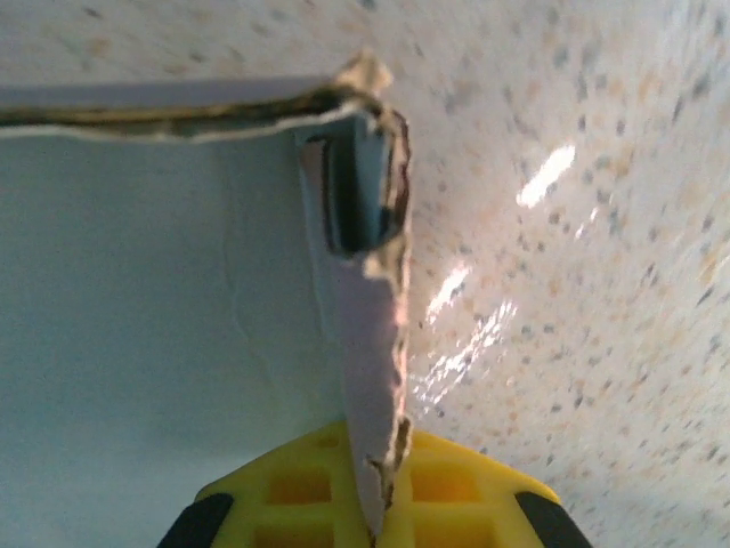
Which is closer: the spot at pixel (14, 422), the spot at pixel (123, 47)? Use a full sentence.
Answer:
Between the spot at pixel (14, 422) and the spot at pixel (123, 47), the one that comes first in depth is the spot at pixel (123, 47).
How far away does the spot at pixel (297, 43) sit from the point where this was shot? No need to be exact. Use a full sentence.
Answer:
From the viewpoint of this photo, the spot at pixel (297, 43) is 8 centimeters away.
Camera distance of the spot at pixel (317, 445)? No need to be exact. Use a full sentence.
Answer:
Seen from the camera, the spot at pixel (317, 445) lies at a depth of 8 centimeters.
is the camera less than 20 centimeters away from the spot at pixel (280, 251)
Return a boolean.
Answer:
True
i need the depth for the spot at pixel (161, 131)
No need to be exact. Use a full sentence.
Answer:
From the viewpoint of this photo, the spot at pixel (161, 131) is 8 centimeters away.
